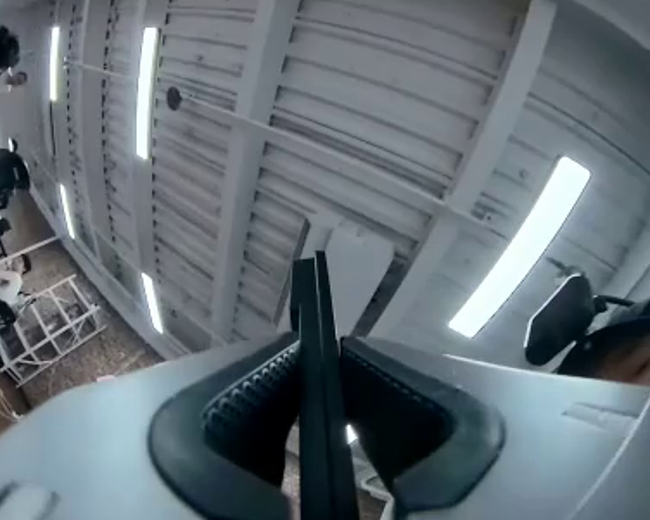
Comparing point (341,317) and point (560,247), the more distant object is point (341,317).
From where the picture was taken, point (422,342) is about 250 centimetres away.
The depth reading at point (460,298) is 212 centimetres.
